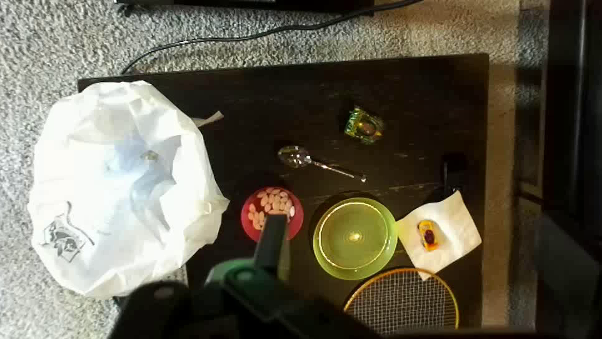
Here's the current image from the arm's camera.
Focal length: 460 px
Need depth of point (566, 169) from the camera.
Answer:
114.3 centimetres
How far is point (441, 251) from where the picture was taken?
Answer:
100.0 centimetres
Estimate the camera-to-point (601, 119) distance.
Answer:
104.0 centimetres
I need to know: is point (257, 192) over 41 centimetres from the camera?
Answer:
yes
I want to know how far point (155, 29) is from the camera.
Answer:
123.8 centimetres
